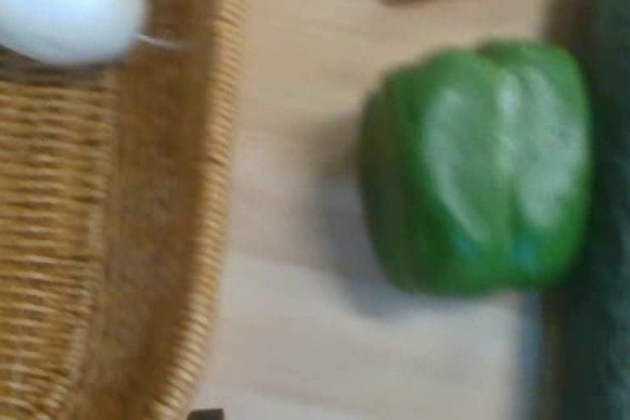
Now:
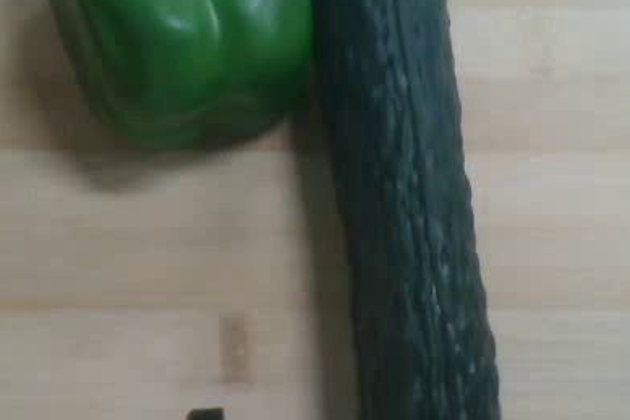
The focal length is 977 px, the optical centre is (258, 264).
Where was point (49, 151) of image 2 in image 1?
[329, 275]
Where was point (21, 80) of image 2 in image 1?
[317, 210]
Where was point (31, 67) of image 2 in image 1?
[326, 200]
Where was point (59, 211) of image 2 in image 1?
[329, 326]
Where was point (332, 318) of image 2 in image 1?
out of view
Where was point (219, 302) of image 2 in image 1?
out of view
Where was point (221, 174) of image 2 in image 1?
[460, 320]
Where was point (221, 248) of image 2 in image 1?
[449, 383]
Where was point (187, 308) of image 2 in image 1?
out of view
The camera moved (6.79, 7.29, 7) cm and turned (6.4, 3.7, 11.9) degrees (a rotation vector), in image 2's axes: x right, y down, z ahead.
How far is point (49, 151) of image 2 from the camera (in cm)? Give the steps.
Same point in image 1: (329, 275)
Lens distortion: small
With the camera's turn undone = (329, 275) rotated by (-6.4, -3.7, -11.9) degrees = (279, 375)
Parallax in x = 279 - 49 = 230 px
Pixels from centre = 279 - 258 = 21 px
Depth = (focal length × move right - pixels from centre × move ahead) / parallax = (977 × 6.79 - 21 × 7) / 230 = (6633.83 - 147) / 230 = 6486.83 / 230 = 28.2 cm
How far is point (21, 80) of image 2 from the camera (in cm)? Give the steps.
Same point in image 1: (317, 210)
Lens distortion: small
With the camera's turn undone = (317, 210) rotated by (-6.4, -3.7, -11.9) degrees = (253, 314)
Parallax in y = 314 - 80 = 234 px
Pixels from centre = 314 - 264 = 50 px
Depth = (focal length × move down - pixels from centre × move ahead) / parallax = (977 × 7.29 - 50 × 7) / 234 = (7122.33 - 350) / 234 = 6772.33 / 234 = 28.9 cm
